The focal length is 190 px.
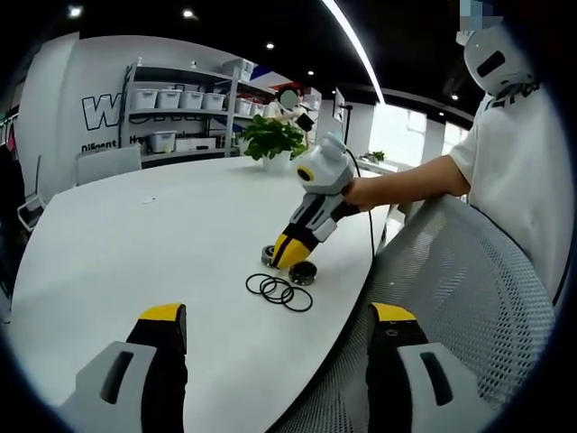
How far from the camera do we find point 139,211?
418 mm

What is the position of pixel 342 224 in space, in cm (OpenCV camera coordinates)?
(15.1, 1.1, 49.2)

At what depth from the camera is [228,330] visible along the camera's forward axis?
0.184 m

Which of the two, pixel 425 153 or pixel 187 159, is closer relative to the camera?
pixel 187 159

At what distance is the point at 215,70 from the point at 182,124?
3.584 feet

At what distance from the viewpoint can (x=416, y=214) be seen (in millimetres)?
326

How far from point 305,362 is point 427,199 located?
1.166 feet

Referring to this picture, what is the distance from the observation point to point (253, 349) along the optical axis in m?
0.167

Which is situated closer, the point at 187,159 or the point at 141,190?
the point at 141,190

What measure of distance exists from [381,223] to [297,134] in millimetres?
619

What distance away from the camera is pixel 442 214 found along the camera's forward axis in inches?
9.18

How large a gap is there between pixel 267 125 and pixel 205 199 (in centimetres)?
56.7

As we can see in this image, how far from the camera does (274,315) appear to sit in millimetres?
215

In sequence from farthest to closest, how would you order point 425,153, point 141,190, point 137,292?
1. point 425,153
2. point 141,190
3. point 137,292

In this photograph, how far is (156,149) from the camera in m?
1.824

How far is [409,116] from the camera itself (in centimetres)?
407.0

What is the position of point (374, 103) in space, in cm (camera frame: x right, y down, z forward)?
(268.5, -350.1, 449.1)
